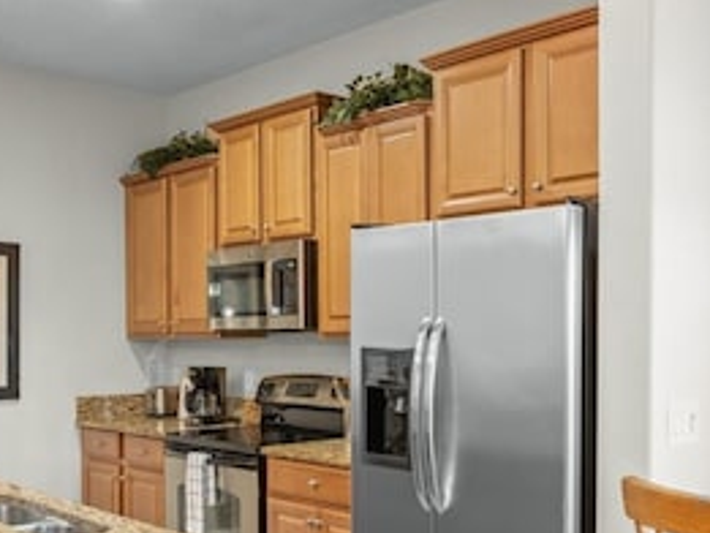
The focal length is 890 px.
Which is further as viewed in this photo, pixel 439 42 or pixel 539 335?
pixel 439 42

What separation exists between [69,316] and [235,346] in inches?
38.3

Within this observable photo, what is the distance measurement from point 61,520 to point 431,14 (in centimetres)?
276

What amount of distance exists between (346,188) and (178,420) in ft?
6.03

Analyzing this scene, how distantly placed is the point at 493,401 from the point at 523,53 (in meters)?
1.19

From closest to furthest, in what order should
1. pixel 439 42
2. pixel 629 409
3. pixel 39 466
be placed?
pixel 629 409 → pixel 439 42 → pixel 39 466

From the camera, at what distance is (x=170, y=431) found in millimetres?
4423

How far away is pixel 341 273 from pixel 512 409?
147 centimetres

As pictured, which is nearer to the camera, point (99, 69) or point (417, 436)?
point (417, 436)

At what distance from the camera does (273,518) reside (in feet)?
12.0

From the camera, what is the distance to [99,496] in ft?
15.8

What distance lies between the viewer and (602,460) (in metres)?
2.43

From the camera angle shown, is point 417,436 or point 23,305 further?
point 23,305

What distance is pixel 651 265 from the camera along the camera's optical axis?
7.75 feet

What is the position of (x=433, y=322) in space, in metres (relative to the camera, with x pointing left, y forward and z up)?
(-0.25, 2.85, -0.18)

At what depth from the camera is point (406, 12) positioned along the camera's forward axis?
415cm

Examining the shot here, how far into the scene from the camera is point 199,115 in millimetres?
5319

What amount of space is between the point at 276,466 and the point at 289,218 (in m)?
1.19

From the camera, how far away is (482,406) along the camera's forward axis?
106 inches

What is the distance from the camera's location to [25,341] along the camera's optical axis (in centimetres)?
483

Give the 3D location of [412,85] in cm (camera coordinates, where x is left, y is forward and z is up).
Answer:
(-23, 363, 72)

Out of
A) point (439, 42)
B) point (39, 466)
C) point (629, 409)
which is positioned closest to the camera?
point (629, 409)

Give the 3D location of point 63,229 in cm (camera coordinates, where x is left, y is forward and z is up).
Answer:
(165, 505, 20)
